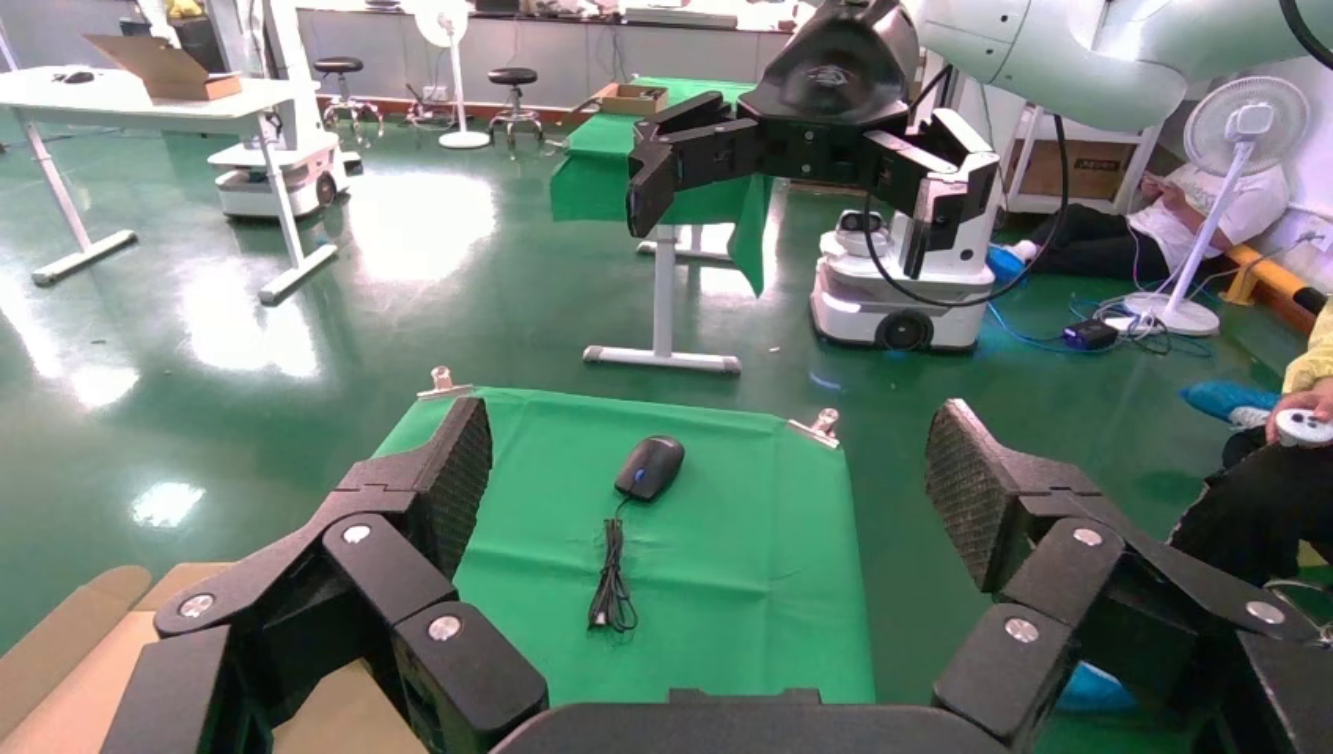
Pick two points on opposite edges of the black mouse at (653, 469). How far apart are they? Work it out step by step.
Physical span ~ 6.0 cm
Edges: (630, 454), (672, 481)
Span in pixels = sqrt((672 - 630)**2 + (481 - 454)**2) = 50 px
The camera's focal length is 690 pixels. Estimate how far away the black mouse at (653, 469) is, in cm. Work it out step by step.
Distance from the camera = focal length * physical span / span in pixels = 690 * 6.0 / 50 = 82.8 cm
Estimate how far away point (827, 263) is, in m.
2.456
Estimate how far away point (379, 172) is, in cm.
403.7
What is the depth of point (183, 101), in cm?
241.1
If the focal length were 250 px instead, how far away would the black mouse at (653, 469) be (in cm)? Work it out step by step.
Distance from the camera = focal length * physical span / span in pixels = 250 * 6.0 / 50 = 30.0 cm
